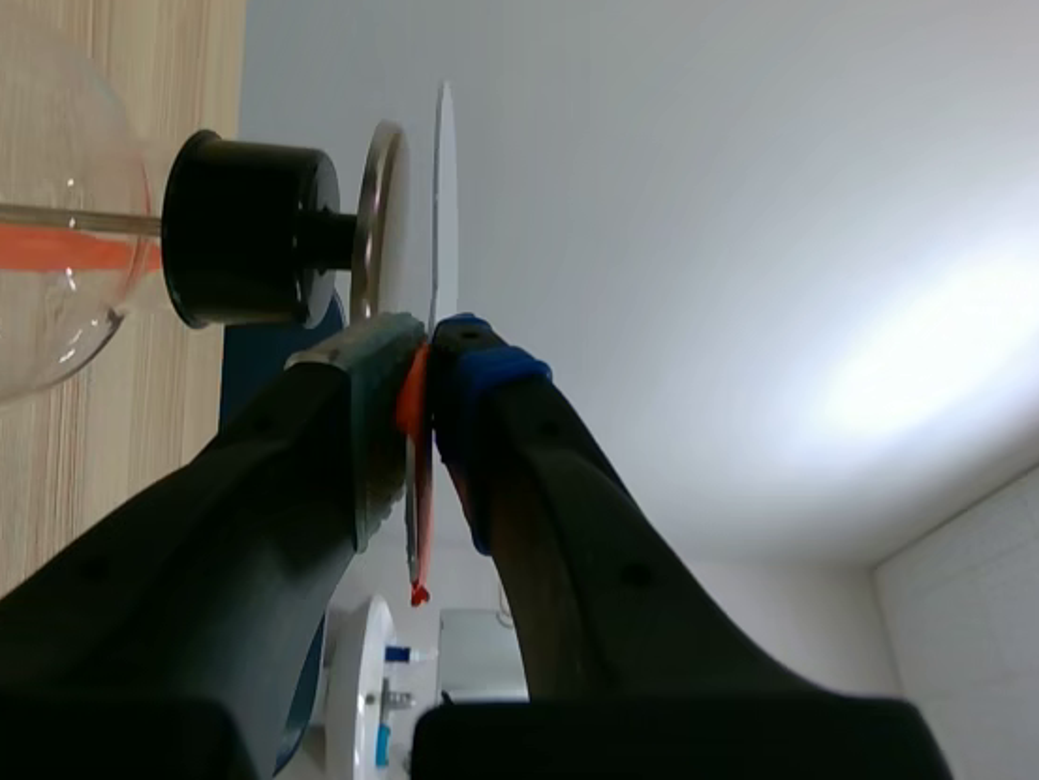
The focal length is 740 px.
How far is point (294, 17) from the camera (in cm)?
100.0
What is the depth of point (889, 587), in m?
2.560
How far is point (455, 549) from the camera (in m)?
2.664
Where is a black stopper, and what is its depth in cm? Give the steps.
Position in the image: (254, 230)
Endpoints: (259, 145), (259, 320)
Apparent span = 320 - 145 = 175 px
Physical span ≈ 3.3 cm
Distance from the camera = focal length · physical span / apparent span = 740 · 3.3 / 175 = 14.0 cm
